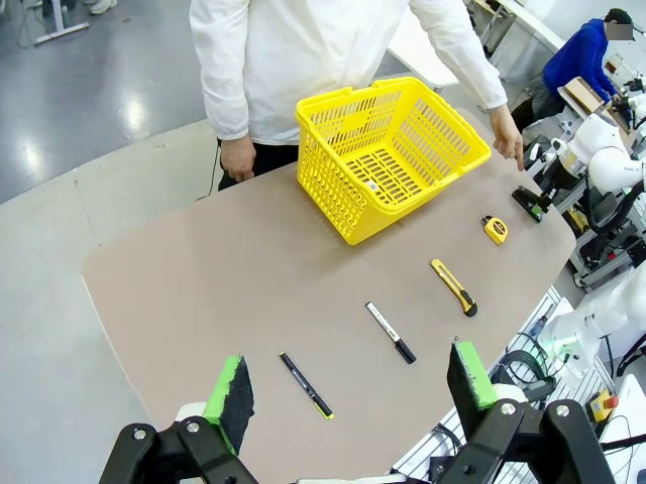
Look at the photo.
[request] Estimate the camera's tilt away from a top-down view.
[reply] 34 degrees
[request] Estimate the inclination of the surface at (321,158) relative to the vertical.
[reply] 13 degrees
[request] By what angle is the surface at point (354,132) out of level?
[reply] 85 degrees
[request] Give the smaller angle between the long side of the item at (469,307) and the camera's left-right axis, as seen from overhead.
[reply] 56 degrees
